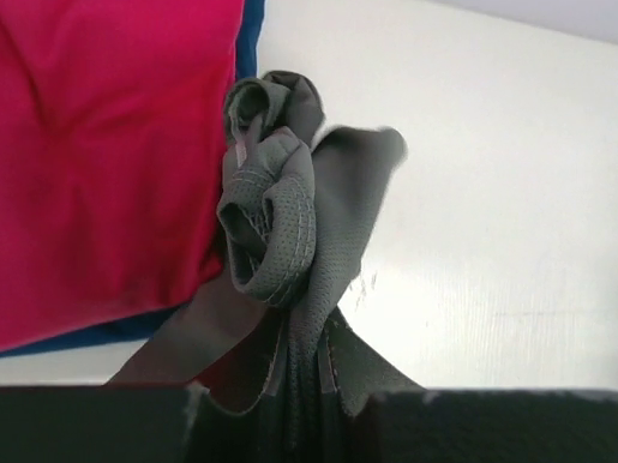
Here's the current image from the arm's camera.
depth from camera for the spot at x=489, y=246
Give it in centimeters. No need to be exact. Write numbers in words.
Forty centimetres

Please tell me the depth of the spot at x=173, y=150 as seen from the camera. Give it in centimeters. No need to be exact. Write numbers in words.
Twenty-five centimetres

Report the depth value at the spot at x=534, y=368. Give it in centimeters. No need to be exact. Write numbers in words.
Forty-one centimetres

